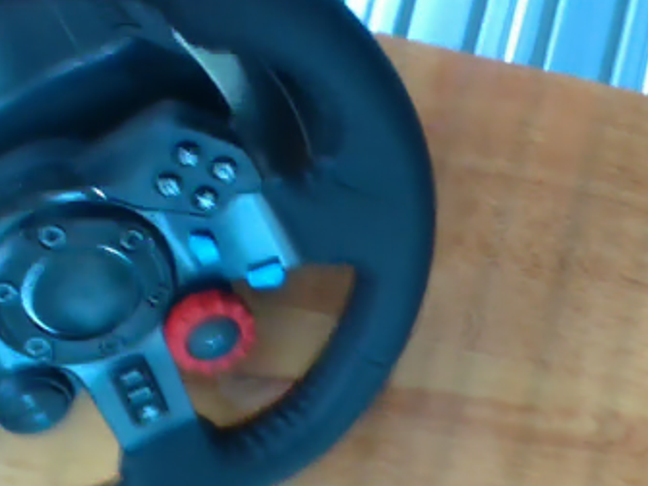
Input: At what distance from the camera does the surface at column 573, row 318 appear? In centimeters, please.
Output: about 48.5 cm
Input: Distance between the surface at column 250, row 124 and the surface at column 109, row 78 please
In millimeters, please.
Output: about 62 mm
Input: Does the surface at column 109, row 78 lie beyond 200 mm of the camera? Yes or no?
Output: yes
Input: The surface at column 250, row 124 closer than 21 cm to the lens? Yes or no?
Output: no
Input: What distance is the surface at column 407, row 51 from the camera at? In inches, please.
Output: about 19.9 in
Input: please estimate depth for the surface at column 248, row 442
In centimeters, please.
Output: about 37.9 cm
